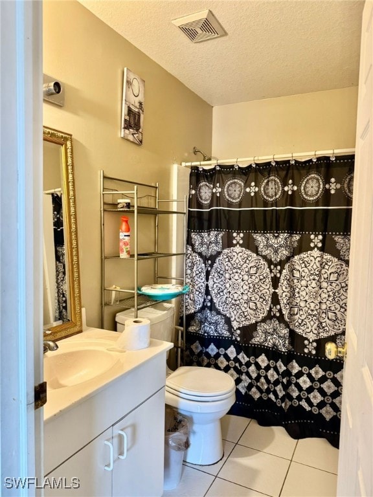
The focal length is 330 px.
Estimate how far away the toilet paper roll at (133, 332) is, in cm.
142.4
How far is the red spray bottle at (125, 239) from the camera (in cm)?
186.4
